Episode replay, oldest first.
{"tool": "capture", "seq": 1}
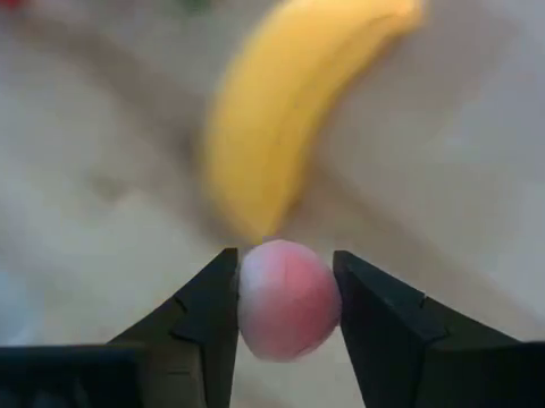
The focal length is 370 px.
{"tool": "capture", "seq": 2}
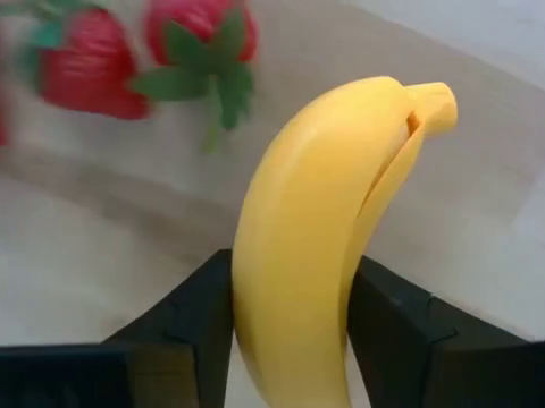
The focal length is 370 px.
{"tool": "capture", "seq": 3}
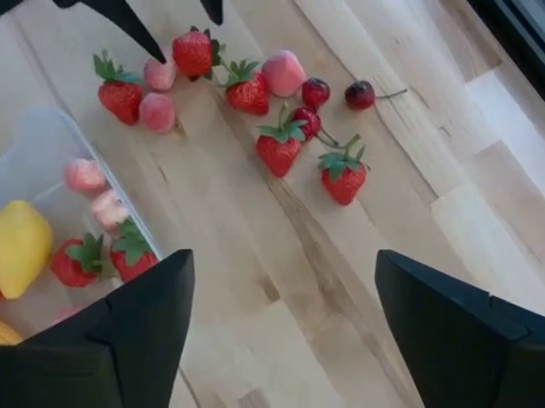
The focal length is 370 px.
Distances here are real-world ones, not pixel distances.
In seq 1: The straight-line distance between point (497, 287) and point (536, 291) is 0.5 inches.
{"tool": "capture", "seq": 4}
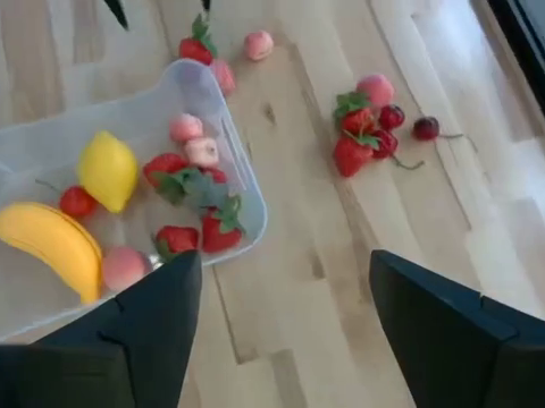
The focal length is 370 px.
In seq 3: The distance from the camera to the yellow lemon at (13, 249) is 8.9 inches.
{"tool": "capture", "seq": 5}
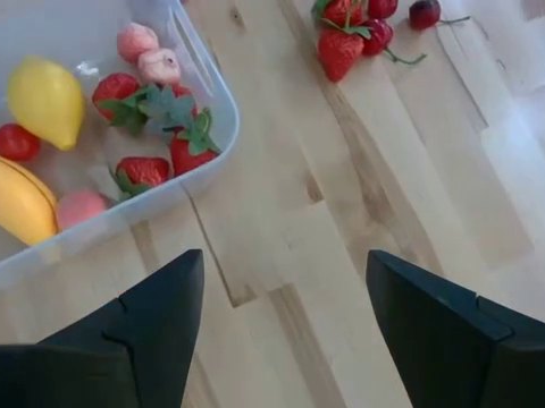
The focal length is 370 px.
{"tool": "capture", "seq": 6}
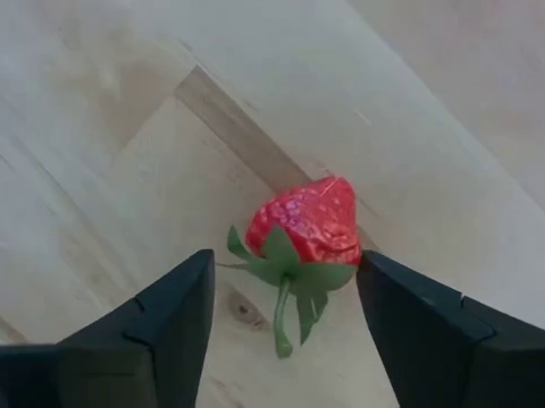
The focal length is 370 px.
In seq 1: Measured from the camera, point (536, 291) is 5.5 inches away.
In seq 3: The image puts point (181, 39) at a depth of 10.7 inches.
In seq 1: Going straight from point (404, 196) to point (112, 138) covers 5.0 inches.
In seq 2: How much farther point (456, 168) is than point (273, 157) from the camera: 1.6 inches.
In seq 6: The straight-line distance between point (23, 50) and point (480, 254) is 6.3 inches.
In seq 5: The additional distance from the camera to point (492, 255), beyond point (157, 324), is 8.2 inches.
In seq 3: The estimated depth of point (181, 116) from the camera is 11.4 inches.
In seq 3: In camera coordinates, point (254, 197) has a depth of 11.1 inches.
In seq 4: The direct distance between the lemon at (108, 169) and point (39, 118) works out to 4.0 inches.
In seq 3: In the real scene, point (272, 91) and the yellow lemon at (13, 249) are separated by 8.2 inches, point to point.
